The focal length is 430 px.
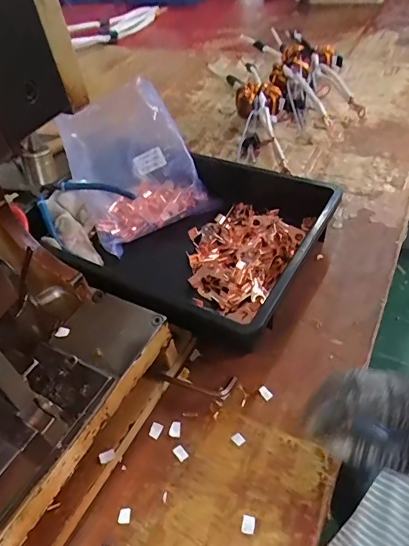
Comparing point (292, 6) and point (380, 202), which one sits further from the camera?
point (292, 6)

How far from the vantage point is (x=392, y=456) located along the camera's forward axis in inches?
12.23

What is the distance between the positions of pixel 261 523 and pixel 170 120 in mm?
477

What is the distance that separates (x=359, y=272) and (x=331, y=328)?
0.092 meters

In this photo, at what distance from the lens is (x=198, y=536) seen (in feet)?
1.150

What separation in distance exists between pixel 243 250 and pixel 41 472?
12.78 inches

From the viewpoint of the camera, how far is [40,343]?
381mm

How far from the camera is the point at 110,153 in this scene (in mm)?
631

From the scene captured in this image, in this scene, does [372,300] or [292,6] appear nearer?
[372,300]

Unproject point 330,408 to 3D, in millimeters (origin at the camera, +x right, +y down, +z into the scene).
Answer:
(96, 103, 331)

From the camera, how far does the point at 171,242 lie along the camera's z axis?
0.582 meters

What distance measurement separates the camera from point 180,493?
374 mm

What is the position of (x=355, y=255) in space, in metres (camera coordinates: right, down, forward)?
(0.185, -0.022, 0.532)

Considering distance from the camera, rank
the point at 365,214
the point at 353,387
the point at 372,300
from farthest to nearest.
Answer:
the point at 365,214, the point at 372,300, the point at 353,387

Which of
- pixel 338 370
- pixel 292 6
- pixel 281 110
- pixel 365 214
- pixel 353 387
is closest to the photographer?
pixel 353 387

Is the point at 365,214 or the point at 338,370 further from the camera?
the point at 365,214

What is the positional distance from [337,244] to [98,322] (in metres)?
0.311

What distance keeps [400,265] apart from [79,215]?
106.2 centimetres

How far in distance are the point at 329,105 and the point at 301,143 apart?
149 mm

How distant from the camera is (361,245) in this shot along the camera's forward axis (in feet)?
1.772

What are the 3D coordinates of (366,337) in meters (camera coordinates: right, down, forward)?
(0.169, 0.068, 0.453)

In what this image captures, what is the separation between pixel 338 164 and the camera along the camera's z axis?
2.148ft

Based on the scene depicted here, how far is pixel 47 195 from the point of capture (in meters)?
0.590
